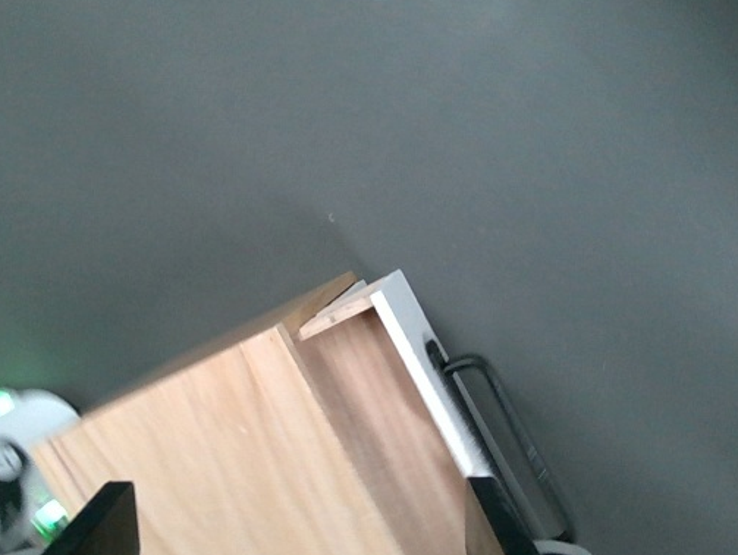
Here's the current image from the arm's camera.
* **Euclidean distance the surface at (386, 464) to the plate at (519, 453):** no plate in view
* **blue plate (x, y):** not visible
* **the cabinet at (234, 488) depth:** 0.411 meters
